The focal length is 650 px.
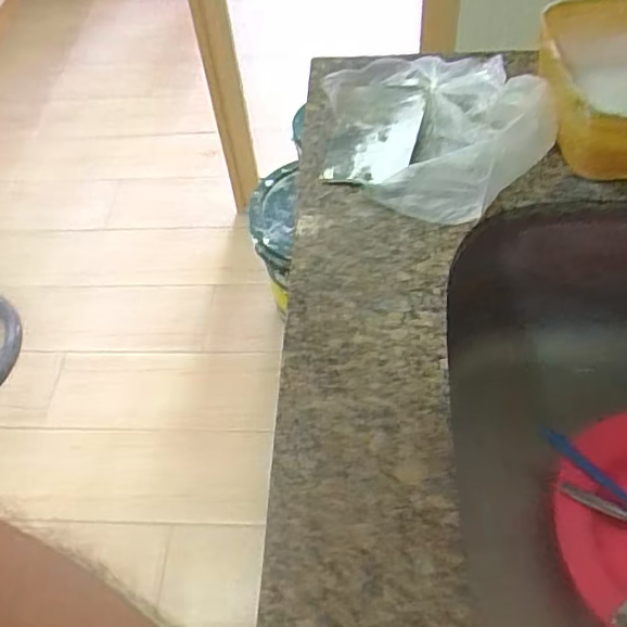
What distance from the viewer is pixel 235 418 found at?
1422mm

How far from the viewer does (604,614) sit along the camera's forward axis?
49.6 centimetres

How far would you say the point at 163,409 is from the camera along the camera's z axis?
144.5 cm

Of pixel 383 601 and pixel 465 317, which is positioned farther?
pixel 465 317

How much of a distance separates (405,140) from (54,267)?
4.326 ft

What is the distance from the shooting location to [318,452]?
0.397 m

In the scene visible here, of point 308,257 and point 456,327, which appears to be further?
point 456,327

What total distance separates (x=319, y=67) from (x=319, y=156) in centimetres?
12.2

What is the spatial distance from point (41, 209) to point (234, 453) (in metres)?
0.906

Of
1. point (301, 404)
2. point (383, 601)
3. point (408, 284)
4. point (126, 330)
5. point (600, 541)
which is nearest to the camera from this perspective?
point (383, 601)

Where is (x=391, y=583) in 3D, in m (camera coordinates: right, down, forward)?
(0.041, 0.144, 0.350)

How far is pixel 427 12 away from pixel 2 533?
5.709ft

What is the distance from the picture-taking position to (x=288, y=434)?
1.330 feet

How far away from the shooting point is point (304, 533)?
14.50 inches

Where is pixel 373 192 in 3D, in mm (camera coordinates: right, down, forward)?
(48, -96, 519)

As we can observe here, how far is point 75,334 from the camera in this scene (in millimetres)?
1548

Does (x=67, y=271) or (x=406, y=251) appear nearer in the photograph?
(x=406, y=251)

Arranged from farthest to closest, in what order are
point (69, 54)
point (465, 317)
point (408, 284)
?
point (69, 54)
point (465, 317)
point (408, 284)

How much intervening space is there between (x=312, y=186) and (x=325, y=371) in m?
0.182

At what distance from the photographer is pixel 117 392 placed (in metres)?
1.470

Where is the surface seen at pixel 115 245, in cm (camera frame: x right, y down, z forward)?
(-51.9, -17.8, 171.0)

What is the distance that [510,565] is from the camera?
0.553m

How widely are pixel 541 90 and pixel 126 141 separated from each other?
1.669 meters
